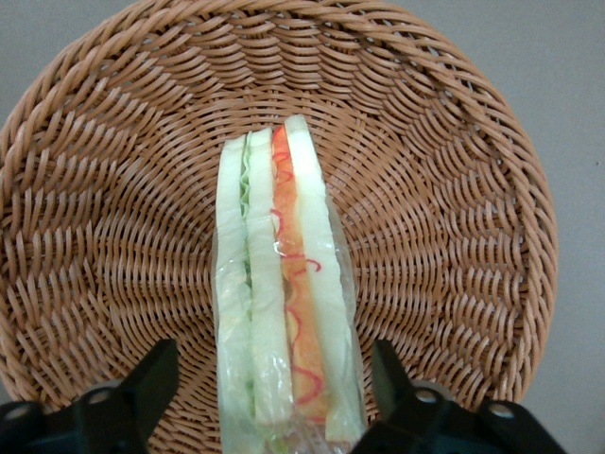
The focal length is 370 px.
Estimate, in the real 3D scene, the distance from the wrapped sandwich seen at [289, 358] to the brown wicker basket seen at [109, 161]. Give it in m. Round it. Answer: About 0.16 metres.
